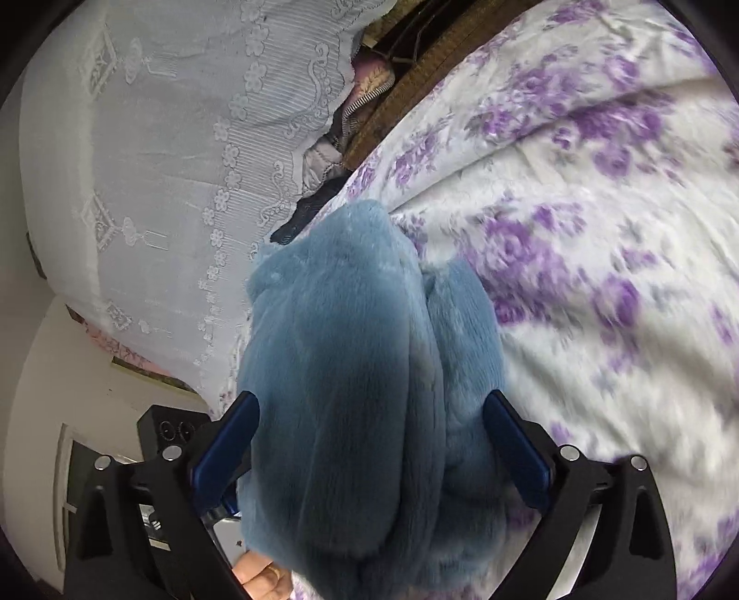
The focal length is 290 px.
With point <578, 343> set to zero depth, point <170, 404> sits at 55.5 inches.
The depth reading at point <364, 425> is 3.7 inches.
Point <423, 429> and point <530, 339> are 2.1 inches apart.
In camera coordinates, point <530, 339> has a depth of 3.8 inches.
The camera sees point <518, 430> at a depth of 3.0 inches.
